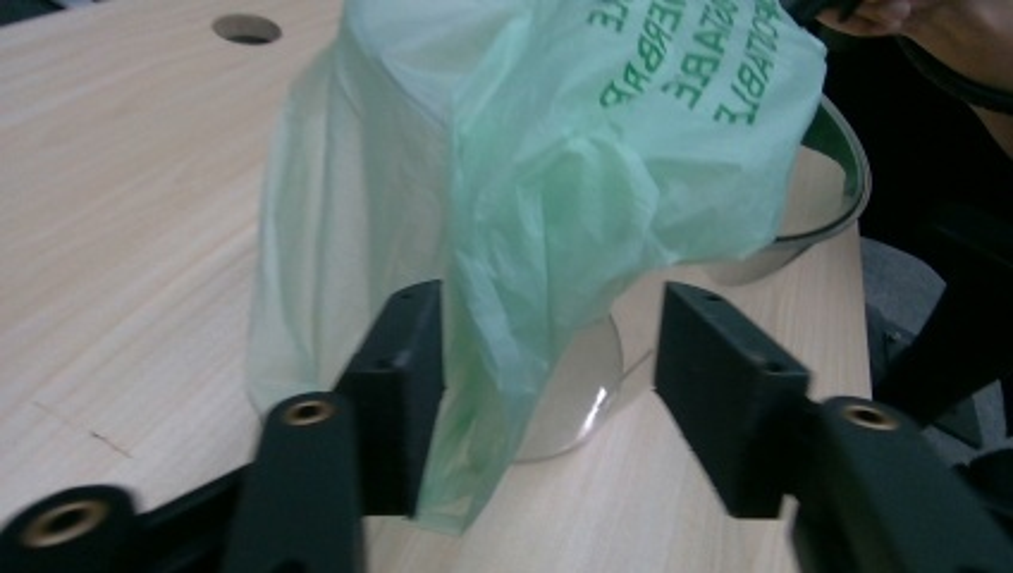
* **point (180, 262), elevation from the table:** 0.0 centimeters
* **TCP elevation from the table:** 13.8 centimeters
